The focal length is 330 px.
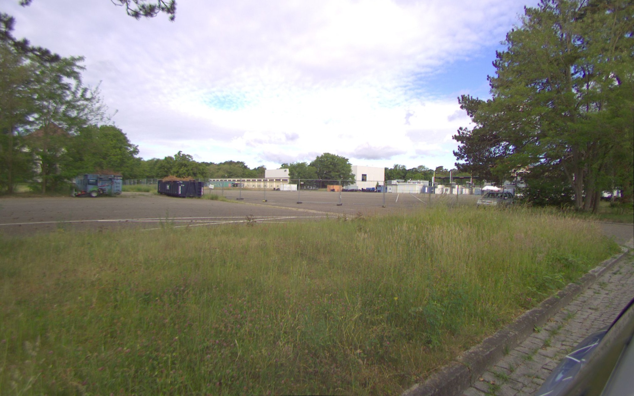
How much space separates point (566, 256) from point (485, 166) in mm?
25595

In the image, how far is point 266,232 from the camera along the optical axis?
6904 mm

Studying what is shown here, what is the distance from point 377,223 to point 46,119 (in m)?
23.9

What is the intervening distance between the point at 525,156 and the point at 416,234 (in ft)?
65.9

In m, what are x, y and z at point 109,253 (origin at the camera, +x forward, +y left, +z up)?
(5.06, 3.14, -0.88)

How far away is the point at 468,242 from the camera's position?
5600mm

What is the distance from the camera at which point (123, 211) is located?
13.1 meters

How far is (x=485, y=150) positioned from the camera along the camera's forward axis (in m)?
28.7

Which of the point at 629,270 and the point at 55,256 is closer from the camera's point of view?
the point at 55,256

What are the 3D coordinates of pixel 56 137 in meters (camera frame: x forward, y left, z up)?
(21.51, 16.84, 3.61)

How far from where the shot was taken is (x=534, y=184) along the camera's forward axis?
22076mm

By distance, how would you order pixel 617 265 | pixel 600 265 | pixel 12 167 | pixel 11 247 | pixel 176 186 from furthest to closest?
1. pixel 176 186
2. pixel 12 167
3. pixel 617 265
4. pixel 600 265
5. pixel 11 247

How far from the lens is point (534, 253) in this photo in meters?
5.74

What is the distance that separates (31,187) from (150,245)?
23194 mm

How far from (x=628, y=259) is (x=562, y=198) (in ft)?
55.6

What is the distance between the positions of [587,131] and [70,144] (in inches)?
1355

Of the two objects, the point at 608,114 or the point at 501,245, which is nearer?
the point at 501,245

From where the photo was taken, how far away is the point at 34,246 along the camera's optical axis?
17.5ft

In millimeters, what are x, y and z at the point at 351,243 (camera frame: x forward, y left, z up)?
(6650, -783, -963)

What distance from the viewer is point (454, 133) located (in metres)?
30.6

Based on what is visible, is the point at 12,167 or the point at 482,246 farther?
the point at 12,167

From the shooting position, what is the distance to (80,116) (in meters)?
24.5

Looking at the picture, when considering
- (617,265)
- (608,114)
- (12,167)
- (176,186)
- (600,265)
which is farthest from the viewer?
(176,186)
